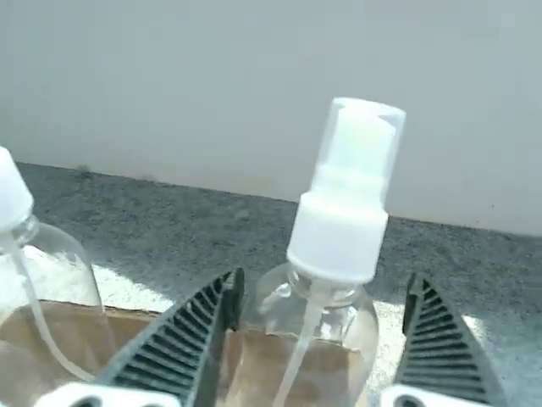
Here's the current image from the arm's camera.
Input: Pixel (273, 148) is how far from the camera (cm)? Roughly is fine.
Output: Roughly 31 centimetres.
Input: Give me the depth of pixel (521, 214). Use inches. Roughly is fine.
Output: Roughly 12 inches.
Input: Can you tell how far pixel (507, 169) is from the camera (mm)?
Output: Roughly 278 millimetres.
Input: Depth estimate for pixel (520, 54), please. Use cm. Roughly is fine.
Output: Roughly 24 centimetres.
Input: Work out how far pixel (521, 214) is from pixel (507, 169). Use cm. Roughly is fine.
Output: Roughly 4 centimetres.
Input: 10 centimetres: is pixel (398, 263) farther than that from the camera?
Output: Yes.
